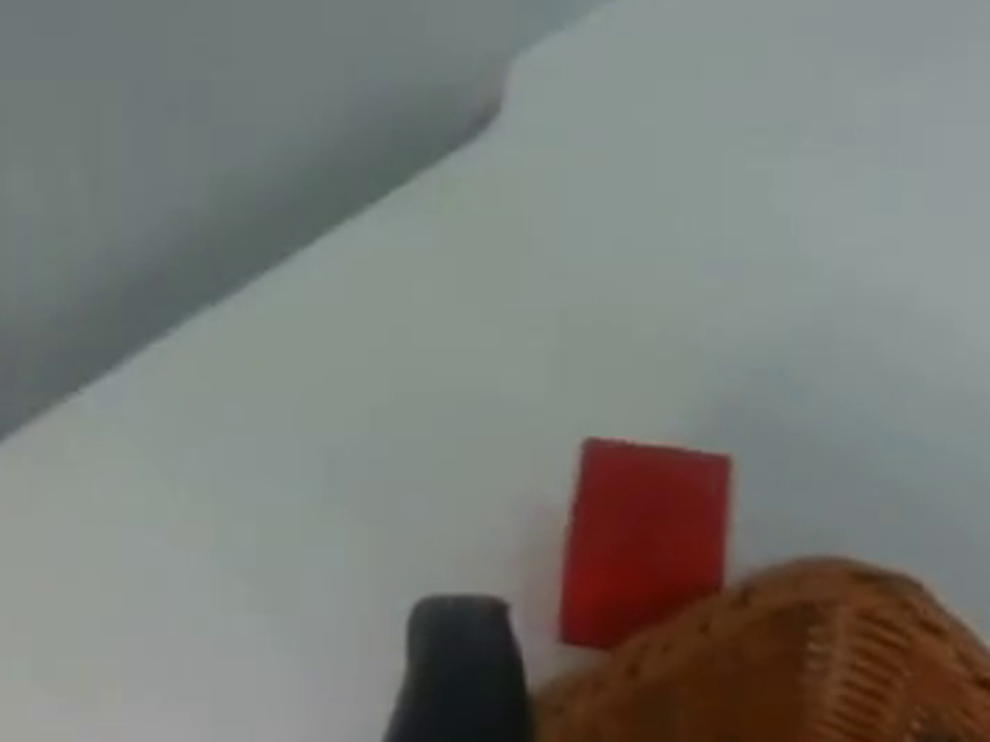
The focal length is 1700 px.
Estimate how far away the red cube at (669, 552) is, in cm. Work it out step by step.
Physical span: about 4.7 cm
Edges: (567, 540), (724, 559)
Span in the image = sqrt((724 - 567)^2 + (559 - 540)^2) = 158 px
Depth = focal length * physical span / span in the image = 1700 * 4.7 / 158 = 50.6 cm
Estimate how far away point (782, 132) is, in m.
0.731
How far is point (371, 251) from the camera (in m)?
0.700
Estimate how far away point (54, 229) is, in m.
0.644
